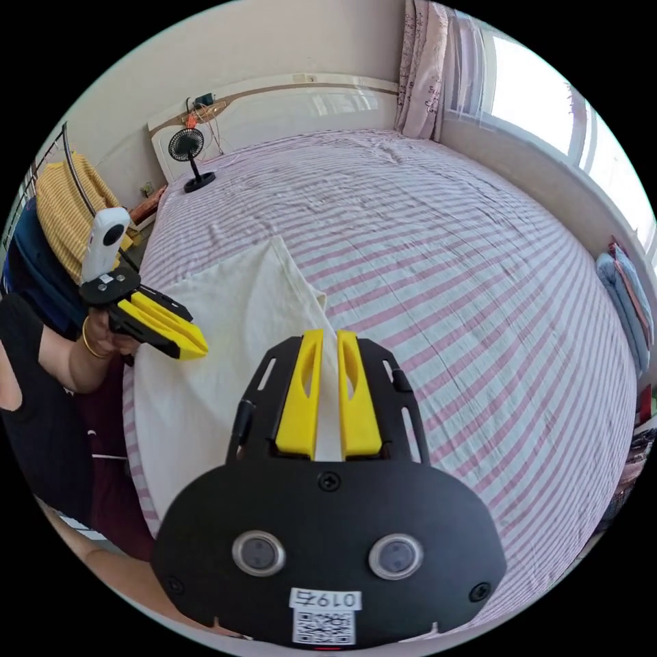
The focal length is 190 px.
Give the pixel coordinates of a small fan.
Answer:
[188,155]

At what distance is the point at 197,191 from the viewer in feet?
2.233

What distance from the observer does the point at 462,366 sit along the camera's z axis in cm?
24.1

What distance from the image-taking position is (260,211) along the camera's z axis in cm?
48.2

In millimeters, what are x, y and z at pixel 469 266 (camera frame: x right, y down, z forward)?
(297, -141, 334)

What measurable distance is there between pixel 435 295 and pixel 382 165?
77.7 centimetres

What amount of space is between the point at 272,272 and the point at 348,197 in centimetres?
38.8

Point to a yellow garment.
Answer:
(65, 205)

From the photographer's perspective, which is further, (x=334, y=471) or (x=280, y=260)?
(x=280, y=260)

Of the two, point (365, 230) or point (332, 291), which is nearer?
point (332, 291)

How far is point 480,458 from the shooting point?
0.577 ft

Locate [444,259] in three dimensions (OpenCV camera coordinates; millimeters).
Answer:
(239, -152, 345)

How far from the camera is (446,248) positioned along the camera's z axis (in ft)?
1.195

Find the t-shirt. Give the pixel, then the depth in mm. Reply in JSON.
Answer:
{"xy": [232, 321], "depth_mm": 281}

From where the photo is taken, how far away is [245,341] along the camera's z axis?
26.2 cm

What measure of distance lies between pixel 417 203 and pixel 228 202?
0.649 meters

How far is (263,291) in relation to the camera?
0.986ft

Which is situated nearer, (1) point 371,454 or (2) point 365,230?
(1) point 371,454

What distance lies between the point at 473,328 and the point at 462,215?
0.421 m

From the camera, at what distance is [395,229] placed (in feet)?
1.315
